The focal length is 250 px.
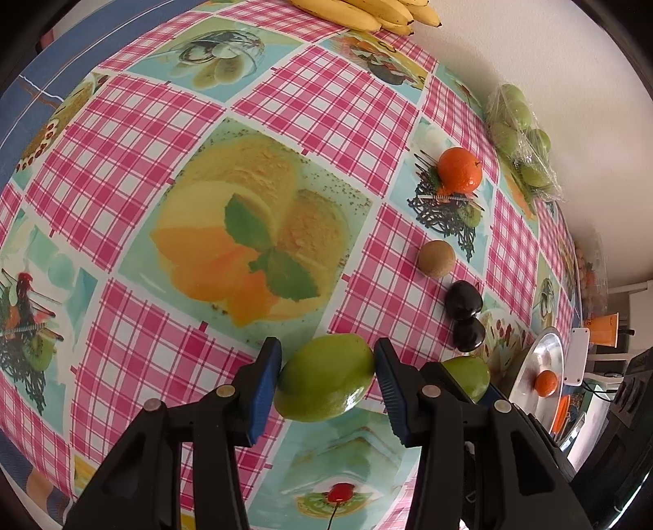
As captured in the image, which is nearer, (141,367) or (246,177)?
(141,367)

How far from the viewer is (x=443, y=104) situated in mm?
213

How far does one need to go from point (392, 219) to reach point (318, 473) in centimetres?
17.7

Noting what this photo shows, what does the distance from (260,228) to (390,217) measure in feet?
0.285

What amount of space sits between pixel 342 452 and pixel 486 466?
0.106 metres

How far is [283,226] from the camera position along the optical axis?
136mm

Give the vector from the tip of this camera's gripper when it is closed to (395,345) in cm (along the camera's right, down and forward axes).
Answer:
(4.5, 0.8, 2.4)

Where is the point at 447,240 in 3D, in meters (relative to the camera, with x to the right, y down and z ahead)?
(0.097, -0.032, 0.181)

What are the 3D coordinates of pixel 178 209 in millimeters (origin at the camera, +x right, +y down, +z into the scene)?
(-80, -38, 116)

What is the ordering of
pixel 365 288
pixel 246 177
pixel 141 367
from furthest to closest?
pixel 365 288, pixel 246 177, pixel 141 367

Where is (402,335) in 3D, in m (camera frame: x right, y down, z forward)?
(0.051, 0.036, 0.157)

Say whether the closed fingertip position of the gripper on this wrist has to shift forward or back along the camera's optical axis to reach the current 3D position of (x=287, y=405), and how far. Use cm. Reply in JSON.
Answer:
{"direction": "back", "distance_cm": 2.8}

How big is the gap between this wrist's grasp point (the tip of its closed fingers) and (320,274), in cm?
4.0

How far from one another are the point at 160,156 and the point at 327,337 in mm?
140

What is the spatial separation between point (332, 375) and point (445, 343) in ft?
0.374

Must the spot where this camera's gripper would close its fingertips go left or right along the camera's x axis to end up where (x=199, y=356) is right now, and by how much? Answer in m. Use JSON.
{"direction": "left", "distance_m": 0.064}

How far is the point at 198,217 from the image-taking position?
0.392ft

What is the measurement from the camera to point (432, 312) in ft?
0.553

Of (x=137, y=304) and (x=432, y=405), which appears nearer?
(x=432, y=405)

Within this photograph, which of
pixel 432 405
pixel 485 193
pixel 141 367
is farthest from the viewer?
pixel 485 193

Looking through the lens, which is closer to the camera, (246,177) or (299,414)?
(299,414)

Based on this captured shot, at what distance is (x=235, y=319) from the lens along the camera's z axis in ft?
0.401

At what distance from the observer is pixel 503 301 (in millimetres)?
207

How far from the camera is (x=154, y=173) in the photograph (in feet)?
0.363

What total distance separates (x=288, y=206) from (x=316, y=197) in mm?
18

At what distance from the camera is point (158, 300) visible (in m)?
0.108

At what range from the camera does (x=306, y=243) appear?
14.0 centimetres
